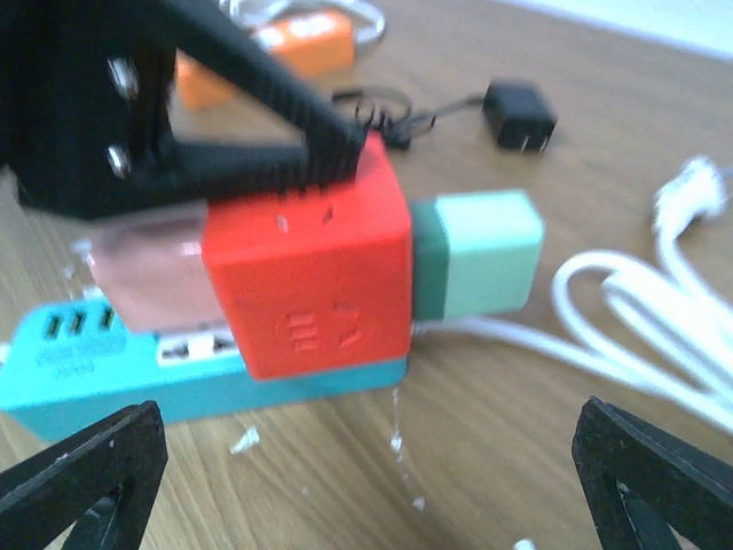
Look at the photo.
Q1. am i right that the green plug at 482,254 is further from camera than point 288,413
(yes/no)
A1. No.

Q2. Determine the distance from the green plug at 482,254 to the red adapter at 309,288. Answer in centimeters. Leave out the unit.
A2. 5.8

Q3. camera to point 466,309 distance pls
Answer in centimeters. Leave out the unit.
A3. 16.5

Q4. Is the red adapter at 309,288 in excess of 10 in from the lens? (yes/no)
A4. No.

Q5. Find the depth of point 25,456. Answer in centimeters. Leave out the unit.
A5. 17.9

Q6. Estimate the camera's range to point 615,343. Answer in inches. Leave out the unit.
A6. 8.0

